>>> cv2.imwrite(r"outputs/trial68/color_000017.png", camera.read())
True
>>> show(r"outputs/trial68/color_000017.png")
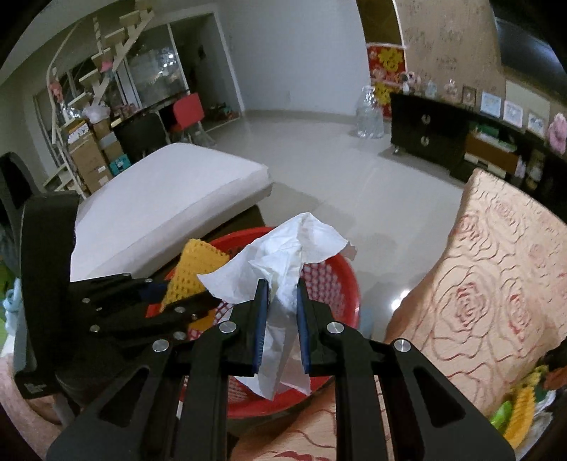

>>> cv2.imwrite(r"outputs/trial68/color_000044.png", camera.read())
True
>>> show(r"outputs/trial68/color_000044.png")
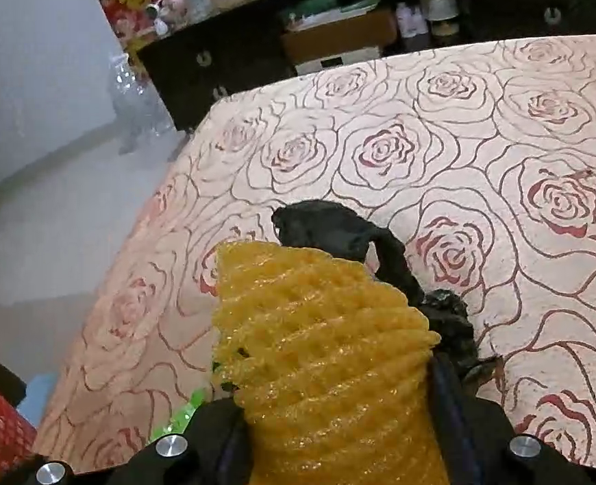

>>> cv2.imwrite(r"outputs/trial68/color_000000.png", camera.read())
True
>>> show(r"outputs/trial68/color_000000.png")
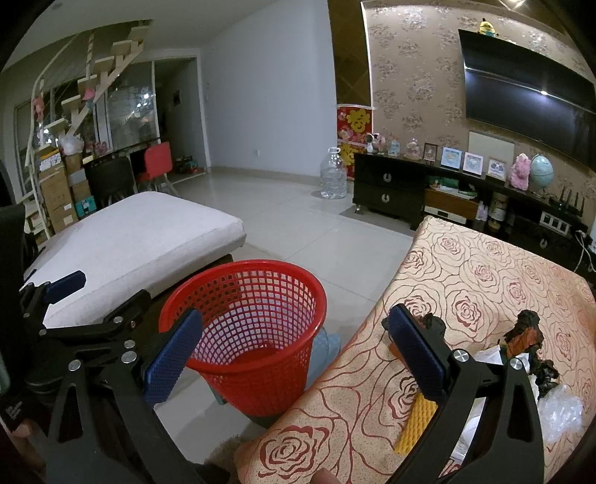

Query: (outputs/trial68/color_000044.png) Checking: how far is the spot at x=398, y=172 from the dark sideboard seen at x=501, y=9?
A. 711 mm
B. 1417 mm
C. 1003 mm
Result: C
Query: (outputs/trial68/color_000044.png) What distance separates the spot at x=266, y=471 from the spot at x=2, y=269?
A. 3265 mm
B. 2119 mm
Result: B
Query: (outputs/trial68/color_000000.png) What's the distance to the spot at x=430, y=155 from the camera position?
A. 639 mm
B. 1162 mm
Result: B
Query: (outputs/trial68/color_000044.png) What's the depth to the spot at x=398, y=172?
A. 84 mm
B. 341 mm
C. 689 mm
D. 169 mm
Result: B
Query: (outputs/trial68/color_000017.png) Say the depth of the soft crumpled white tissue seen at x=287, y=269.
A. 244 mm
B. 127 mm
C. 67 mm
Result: B
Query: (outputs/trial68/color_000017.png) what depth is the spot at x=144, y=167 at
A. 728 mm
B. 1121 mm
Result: A
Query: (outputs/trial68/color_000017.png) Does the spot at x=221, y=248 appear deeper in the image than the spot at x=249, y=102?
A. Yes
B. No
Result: B
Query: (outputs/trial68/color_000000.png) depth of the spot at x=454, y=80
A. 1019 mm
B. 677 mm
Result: A
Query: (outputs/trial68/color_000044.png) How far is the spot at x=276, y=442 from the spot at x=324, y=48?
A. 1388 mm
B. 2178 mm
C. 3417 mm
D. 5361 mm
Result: A
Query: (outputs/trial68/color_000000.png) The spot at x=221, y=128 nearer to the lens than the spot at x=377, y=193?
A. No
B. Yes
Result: A
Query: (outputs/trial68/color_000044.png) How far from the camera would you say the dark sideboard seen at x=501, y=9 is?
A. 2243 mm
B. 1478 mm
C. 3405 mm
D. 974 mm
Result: D
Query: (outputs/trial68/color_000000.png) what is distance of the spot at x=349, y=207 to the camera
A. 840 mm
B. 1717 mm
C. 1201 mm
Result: B
